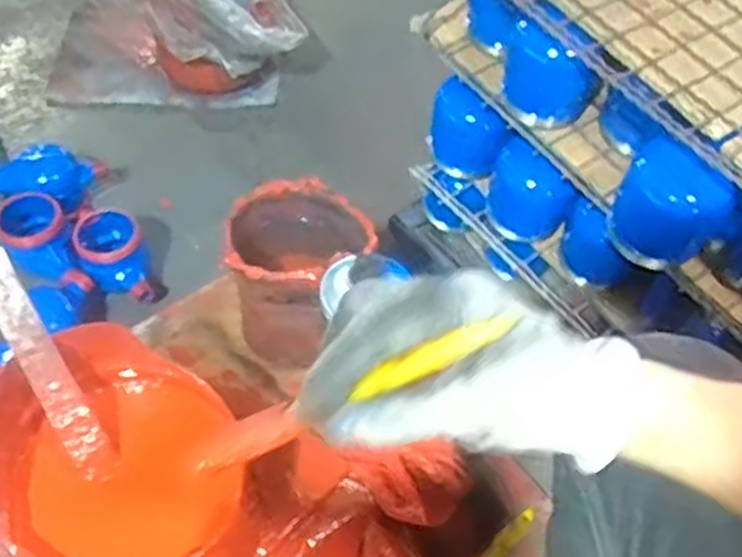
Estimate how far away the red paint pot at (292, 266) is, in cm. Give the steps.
Edge pixels: (342, 195), (253, 354)
Actual size ≈ 14.9 cm
Apparent size = √((342 - 253)² + (354 - 195)²) = 182 px
Focal length ≈ 810 px
Distance = focal length · actual size / apparent size = 810 · 14.9 / 182 = 66.3 cm
